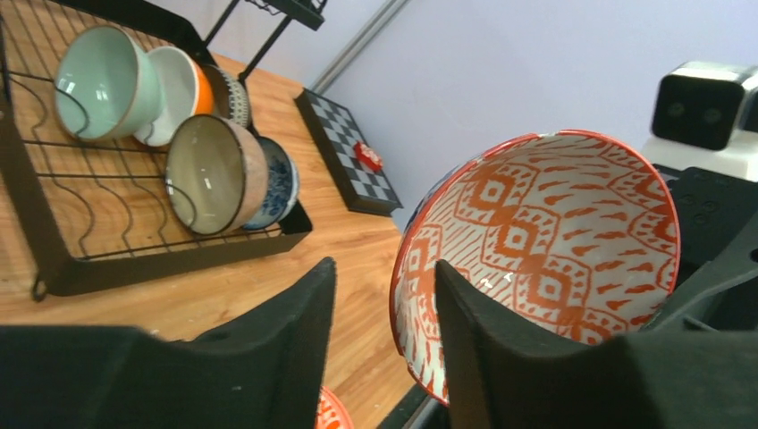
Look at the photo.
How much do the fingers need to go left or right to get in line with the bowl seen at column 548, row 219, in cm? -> It comes to 6.9 cm right.
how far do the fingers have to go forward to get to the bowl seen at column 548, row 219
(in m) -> 0.024 m in the pointing direction.
